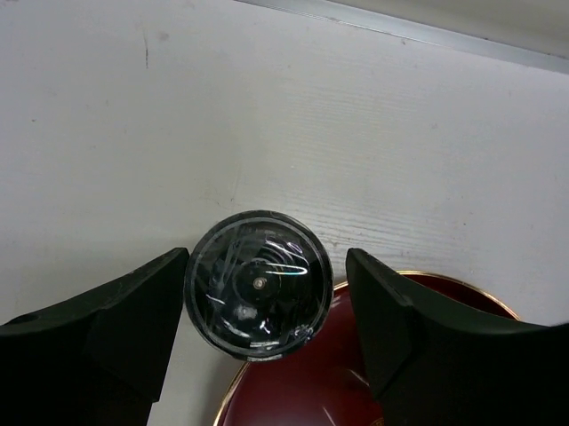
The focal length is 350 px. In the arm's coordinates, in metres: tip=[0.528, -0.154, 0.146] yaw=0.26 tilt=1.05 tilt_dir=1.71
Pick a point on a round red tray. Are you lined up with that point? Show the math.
Round red tray: at (293, 390)
Going straight down, the gripper lands at: (267, 256)
Offset right in the picture ≈ 0.043 m
Offset up in the picture ≈ -0.098 m
Picture right, in the arm's axes = (cos(yaw), sin(yaw)) = (cos(0.26), sin(0.26)) = (0.966, 0.257)
Picture up, in the arm's axes = (-sin(yaw), cos(yaw)) = (-0.257, 0.966)
Move = offset right × picture right + offset up × picture up = 0.043 × (0.966, 0.257) + (-0.098) × (-0.257, 0.966) = (0.067, -0.084) m
New position = tip + move = (0.528, -0.154) + (0.067, -0.084) = (0.595, -0.238) m
Distance to move = √(0.067² + (-0.084)²) = 0.107 m
Lined up (within 0.02 m)? 0.107 ≥ 0.02, so no
